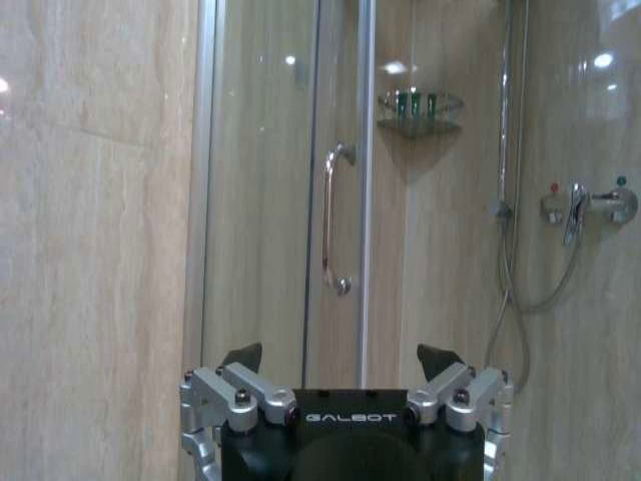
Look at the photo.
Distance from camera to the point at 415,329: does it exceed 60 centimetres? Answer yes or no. Yes.
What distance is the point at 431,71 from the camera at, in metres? Looks like 1.264 metres.
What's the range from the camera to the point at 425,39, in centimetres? The camera is 128.6 centimetres from the point at 425,39.
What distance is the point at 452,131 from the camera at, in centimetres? 118.8 centimetres, roughly.
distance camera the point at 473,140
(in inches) About 44.5 inches.
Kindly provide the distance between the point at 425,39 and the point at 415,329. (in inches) About 33.5 inches apart.
